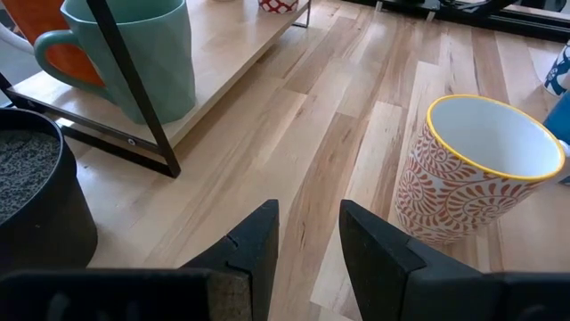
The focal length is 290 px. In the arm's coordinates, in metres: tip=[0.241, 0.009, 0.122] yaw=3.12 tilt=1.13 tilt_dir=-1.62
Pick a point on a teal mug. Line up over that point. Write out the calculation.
Teal mug: at (153, 20)
Going straight down, the gripper lands: below the picture
Error right in the picture ~ -0.107 m
Error up in the picture ~ 0.153 m
Picture right, in the arm's axes = (cos(yaw), sin(yaw)) = (cos(3.12), sin(3.12)) = (-1.000, 0.022)
Picture up, in the arm's axes = (-sin(yaw), cos(yaw)) = (-0.022, -1.000)
Move = error right * picture right + error up * picture up = -0.107 * (-1.000, 0.022) + 0.153 * (-0.022, -1.000) = (0.104, -0.155) m
New position = tip + move = (0.241, 0.009) + (0.104, -0.155) = (0.345, -0.146) m
Length of the move = sqrt(0.104**2 + (-0.155)**2) = 0.187 m
Lined up to begin with (within 0.02 m)? 0.187 >= 0.02, so no
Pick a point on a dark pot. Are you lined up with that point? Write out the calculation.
Dark pot: at (48, 233)
Going straight down, the gripper lands: below the picture
Error right in the picture ~ -0.155 m
Error up in the picture ~ 0.030 m
Picture right, in the arm's axes = (cos(yaw), sin(yaw)) = (cos(3.12), sin(3.12)) = (-1.000, 0.022)
Picture up, in the arm's axes = (-sin(yaw), cos(yaw)) = (-0.022, -1.000)
Move = error right * picture right + error up * picture up = -0.155 * (-1.000, 0.022) + 0.030 * (-0.022, -1.000) = (0.154, -0.033) m
New position = tip + move = (0.241, 0.009) + (0.154, -0.033) = (0.395, -0.024) m
Length of the move = sqrt(0.154**2 + (-0.033)**2) = 0.157 m
Lined up (within 0.02 m)? 0.157 >= 0.02, so no
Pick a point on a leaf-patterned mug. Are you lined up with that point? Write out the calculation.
Leaf-patterned mug: at (485, 155)
Going straight down, the gripper lands: below the picture
Error right in the picture ~ 0.156 m
Error up in the picture ~ 0.106 m
Picture right, in the arm's axes = (cos(yaw), sin(yaw)) = (cos(3.12), sin(3.12)) = (-1.000, 0.022)
Picture up, in the arm's axes = (-sin(yaw), cos(yaw)) = (-0.022, -1.000)
Move = error right * picture right + error up * picture up = 0.156 * (-1.000, 0.022) + 0.106 * (-0.022, -1.000) = (-0.158, -0.103) m
New position = tip + move = (0.241, 0.009) + (-0.158, -0.103) = (0.083, -0.094) m
Length of the move = sqrt((-0.158)**2 + (-0.103)**2) = 0.189 m
Lined up (within 0.02 m)? 0.189 >= 0.02, so no
